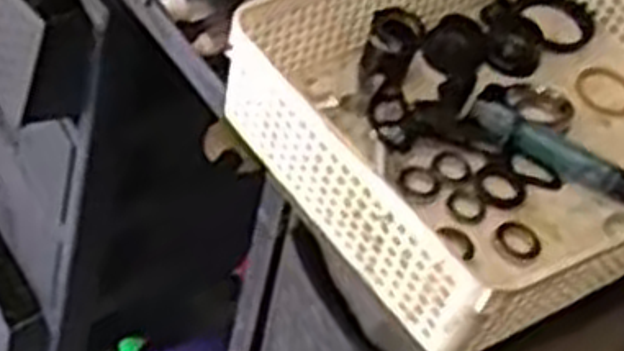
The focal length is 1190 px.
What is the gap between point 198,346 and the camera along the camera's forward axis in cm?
140.3

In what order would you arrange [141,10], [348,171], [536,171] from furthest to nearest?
[141,10], [536,171], [348,171]

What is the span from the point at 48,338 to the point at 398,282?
0.802 m

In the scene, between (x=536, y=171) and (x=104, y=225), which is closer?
(x=536, y=171)

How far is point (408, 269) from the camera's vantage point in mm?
676

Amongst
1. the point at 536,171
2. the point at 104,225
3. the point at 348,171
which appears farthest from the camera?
the point at 104,225

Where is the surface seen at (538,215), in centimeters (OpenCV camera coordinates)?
(14.1, 2.4, 78.3)

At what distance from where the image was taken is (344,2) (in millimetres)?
796

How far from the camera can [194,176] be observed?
1.294m

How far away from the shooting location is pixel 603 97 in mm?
873

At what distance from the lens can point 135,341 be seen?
4.632 feet

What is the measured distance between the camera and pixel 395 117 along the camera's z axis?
0.787 metres

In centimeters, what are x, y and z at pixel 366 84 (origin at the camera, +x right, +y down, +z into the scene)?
(3.6, -6.2, 81.5)

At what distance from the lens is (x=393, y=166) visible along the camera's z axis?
2.517 feet

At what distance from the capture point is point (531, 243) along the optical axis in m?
0.761

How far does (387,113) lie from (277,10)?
9.9 centimetres

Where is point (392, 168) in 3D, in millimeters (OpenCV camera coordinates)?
(50, -5, 767)

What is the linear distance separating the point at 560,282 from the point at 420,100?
7.46 inches

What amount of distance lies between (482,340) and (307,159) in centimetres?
14.3

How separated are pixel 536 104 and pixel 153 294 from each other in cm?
69.6

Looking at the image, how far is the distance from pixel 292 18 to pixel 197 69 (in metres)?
0.147
